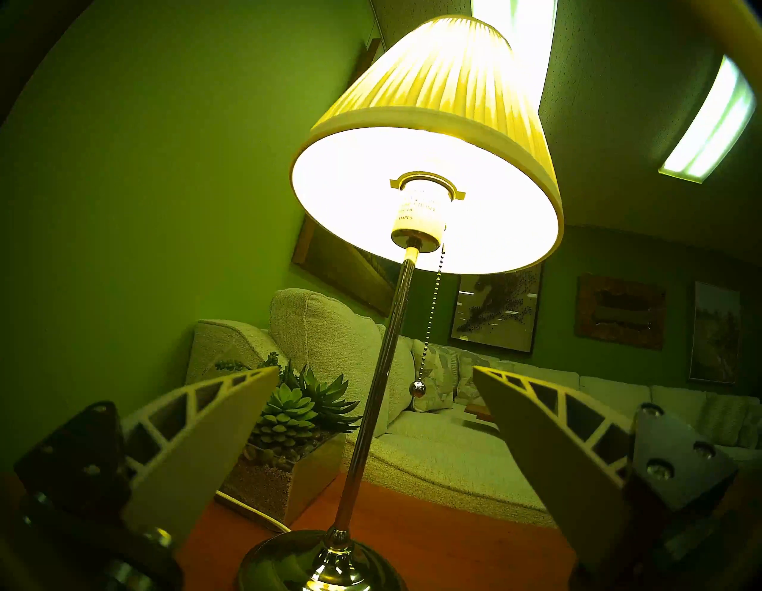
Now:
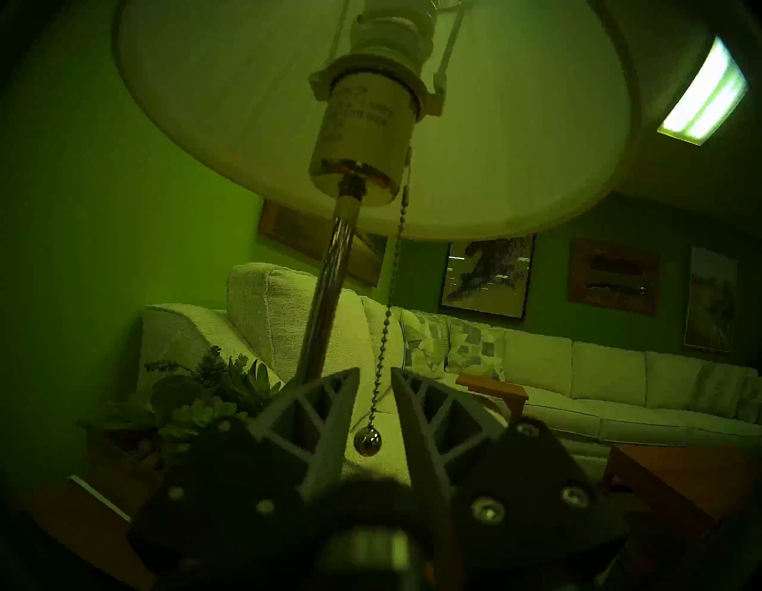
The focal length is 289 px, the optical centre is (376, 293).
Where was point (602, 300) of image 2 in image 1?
[609, 335]
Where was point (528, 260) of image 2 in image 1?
[536, 296]
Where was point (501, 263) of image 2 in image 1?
[510, 298]
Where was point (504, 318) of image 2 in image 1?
[513, 352]
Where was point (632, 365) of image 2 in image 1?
[639, 399]
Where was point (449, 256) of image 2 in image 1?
[459, 291]
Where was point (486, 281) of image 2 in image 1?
[495, 316]
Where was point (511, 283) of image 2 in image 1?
[519, 318]
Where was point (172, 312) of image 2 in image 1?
[224, 326]
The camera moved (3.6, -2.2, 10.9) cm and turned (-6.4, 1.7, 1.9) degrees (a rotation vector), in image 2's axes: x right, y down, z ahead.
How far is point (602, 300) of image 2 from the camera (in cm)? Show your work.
Match in image 1: (609, 335)
Lens distortion: too large to triangulate
Depth: about 239.6 cm
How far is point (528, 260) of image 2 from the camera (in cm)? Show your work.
Match in image 1: (536, 296)
Lens distortion: small
With the camera's turn undone = (536, 296) rotated by (6.4, -1.7, -1.9) degrees = (525, 259)
Parallax in x = 525 - 528 = -3 px, too small to triangulate
Depth: about 260.6 cm
